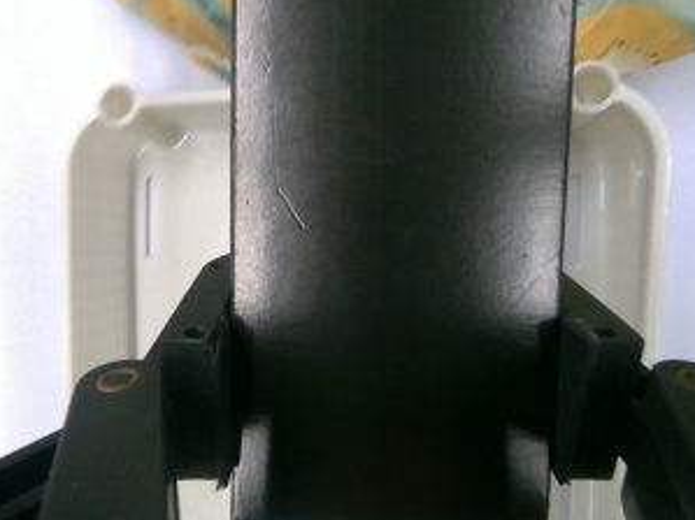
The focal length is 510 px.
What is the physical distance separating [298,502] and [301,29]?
0.251 ft

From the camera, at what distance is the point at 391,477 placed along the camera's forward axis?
0.082 meters

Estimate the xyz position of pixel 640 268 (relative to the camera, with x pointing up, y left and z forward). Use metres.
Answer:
(-0.003, -0.094, 0.167)

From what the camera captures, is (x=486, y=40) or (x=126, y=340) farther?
(x=126, y=340)

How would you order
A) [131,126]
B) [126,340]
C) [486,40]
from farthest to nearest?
1. [126,340]
2. [131,126]
3. [486,40]

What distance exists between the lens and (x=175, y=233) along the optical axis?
21.7 cm

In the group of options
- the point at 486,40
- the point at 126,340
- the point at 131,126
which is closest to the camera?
the point at 486,40

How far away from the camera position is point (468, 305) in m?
0.081

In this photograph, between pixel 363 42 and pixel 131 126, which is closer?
pixel 363 42

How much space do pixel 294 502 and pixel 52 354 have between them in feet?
0.649

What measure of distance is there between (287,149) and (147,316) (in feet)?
0.548

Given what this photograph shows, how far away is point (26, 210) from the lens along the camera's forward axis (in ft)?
0.750

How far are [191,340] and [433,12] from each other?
6.2cm

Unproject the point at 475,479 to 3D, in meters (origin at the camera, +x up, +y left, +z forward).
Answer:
(-0.035, -0.020, 0.082)

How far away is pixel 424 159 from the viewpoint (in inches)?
3.14

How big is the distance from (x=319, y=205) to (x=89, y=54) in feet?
0.649

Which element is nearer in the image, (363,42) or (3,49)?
(363,42)

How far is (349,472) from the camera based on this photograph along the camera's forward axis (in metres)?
0.082

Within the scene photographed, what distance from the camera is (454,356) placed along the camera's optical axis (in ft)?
0.265

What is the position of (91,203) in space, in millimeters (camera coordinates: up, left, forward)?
(23, 102, 196)

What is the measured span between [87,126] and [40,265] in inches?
3.35

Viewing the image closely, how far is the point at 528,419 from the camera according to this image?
0.081 meters

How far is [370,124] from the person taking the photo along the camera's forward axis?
0.262 ft
